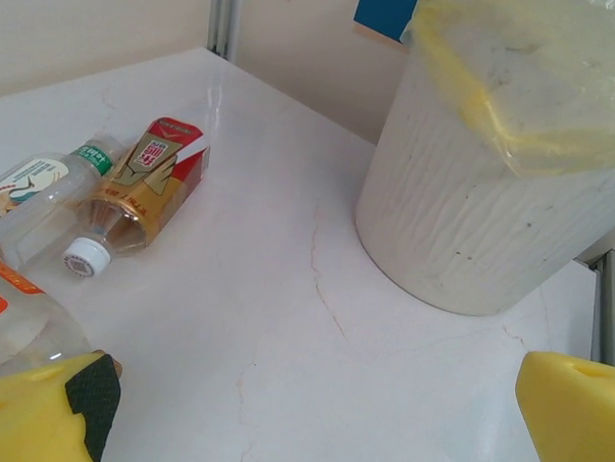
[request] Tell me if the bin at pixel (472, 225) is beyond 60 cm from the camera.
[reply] no
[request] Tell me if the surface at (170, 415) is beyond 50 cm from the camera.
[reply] no
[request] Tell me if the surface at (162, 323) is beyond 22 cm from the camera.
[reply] yes
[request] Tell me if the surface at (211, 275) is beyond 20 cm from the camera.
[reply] yes
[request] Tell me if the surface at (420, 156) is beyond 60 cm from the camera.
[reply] no
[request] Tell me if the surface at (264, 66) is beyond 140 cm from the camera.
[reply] no
